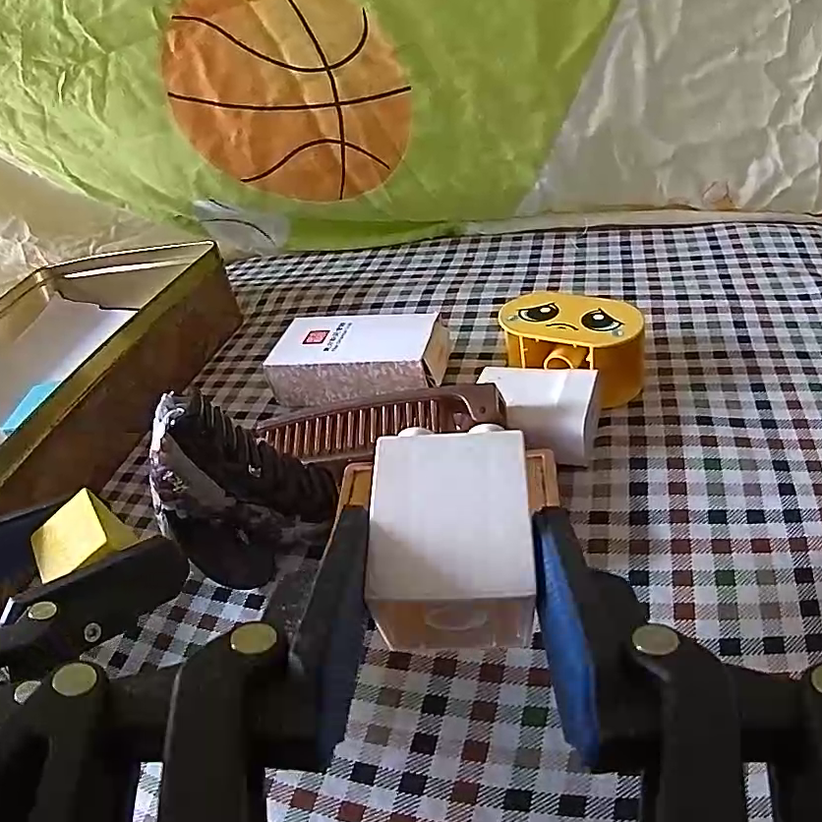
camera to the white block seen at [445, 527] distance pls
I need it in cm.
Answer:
11.3 cm
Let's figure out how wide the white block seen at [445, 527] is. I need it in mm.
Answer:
31 mm
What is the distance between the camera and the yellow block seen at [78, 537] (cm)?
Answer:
13.6 cm
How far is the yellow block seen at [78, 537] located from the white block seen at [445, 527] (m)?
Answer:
0.103 m
